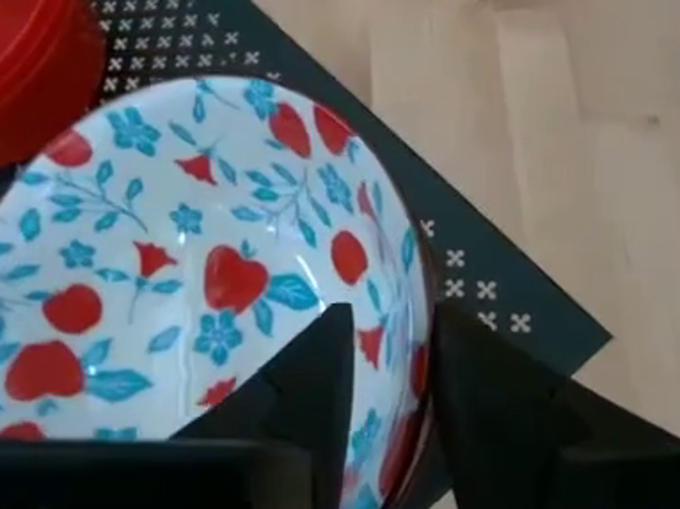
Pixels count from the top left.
- Which side would I find the floral bowl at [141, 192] on relative to my fingers, left or right?
- left
- what's the forward distance to the floral bowl from the fingertips along the gripper's pointing direction
Give it in inches. Roughly is fine.
- 2 inches
- Tell me whether the hand should shift up or down, as the wrist camera sees it, to point at the floral bowl.
- up
